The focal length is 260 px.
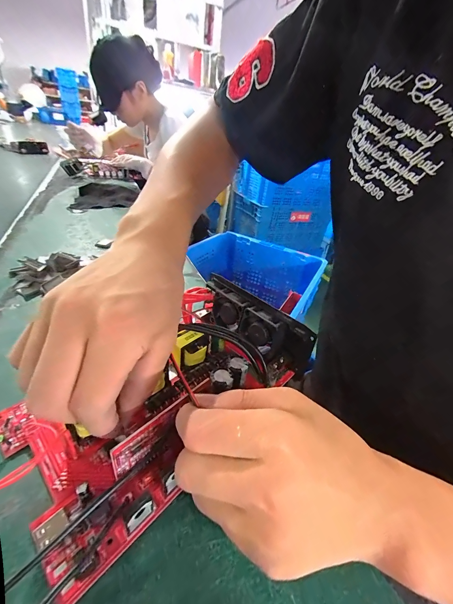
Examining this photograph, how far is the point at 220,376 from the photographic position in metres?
0.205

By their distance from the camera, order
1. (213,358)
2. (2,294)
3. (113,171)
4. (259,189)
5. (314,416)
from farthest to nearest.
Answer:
(259,189) > (113,171) > (2,294) > (213,358) > (314,416)

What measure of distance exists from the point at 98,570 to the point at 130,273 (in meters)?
0.149

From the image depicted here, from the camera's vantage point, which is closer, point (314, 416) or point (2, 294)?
point (314, 416)

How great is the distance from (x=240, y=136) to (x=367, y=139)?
0.178 m

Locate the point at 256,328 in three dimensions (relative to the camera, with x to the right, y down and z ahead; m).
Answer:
(0.031, 0.024, 0.258)

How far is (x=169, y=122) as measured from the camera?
2.863 ft

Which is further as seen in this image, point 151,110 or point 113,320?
point 151,110

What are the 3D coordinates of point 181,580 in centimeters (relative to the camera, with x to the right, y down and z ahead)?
(-2.1, 13.7, 14.1)

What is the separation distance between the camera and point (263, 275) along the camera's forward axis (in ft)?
3.209

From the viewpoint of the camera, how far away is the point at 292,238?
1.678 meters

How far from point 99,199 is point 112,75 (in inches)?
17.25

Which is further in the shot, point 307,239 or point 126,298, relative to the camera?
point 307,239

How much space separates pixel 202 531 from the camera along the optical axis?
0.158 metres

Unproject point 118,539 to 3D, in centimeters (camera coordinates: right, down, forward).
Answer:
(-5.6, 12.3, 14.9)

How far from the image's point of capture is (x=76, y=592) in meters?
0.132

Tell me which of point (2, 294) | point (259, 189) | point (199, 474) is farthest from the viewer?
point (259, 189)

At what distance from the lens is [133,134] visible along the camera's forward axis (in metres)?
1.197

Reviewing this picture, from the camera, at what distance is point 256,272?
3.237 ft

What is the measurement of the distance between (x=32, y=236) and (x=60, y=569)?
50.3 centimetres

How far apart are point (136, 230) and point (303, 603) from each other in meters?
0.232

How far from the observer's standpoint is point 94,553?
143 millimetres

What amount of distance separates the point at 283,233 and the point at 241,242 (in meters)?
0.776
